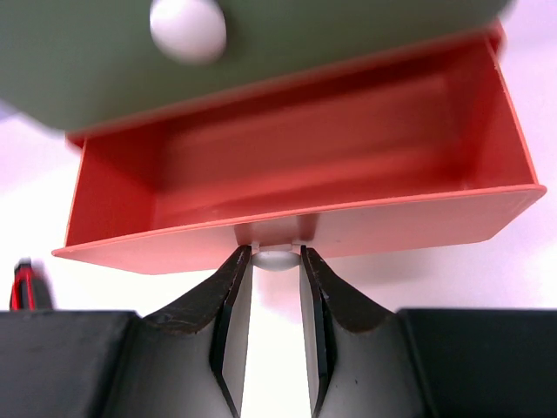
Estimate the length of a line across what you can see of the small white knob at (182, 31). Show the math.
Real span ≈ 2.2 cm
Edges: (150, 31), (225, 31)
Apparent span = 225 − 150 = 75 px
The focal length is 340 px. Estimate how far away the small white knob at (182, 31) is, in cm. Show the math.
Depth = focal length × real span / apparent span = 340 × 2.2 / 75 = 10.0 cm
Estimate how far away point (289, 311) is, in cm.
24.3
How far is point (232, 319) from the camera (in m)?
0.09
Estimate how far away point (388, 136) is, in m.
0.18
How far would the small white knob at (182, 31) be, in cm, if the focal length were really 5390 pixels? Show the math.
Depth = focal length × real span / apparent span = 5390 × 2.2 / 75 = 158.1 cm
